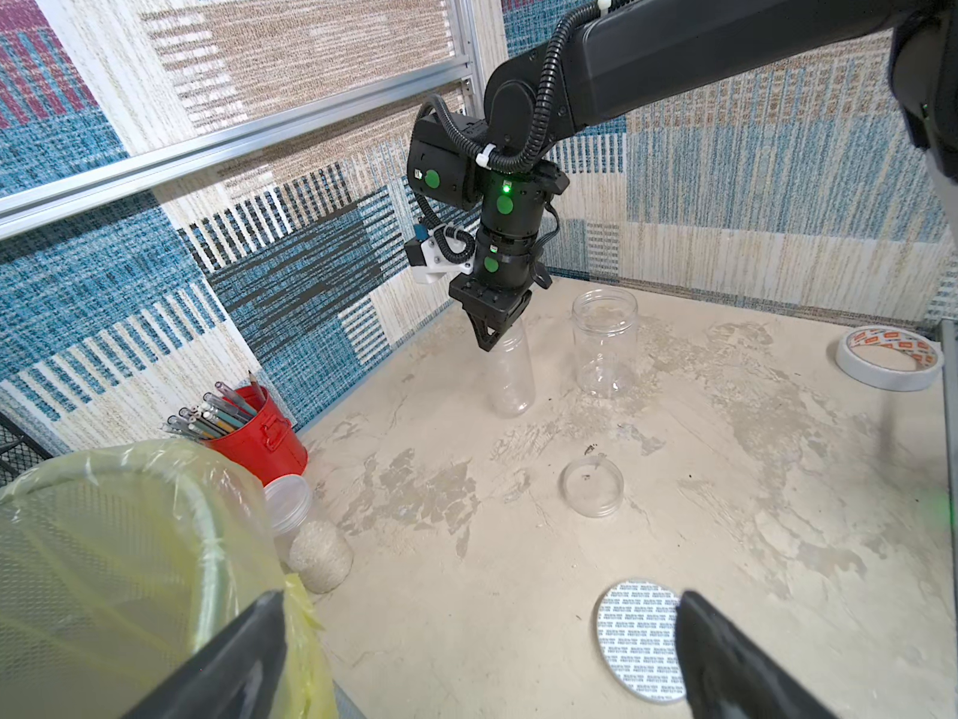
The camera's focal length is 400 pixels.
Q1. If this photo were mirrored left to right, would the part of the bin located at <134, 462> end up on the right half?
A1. Yes

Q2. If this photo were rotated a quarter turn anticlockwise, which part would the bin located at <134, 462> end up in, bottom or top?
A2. Bottom

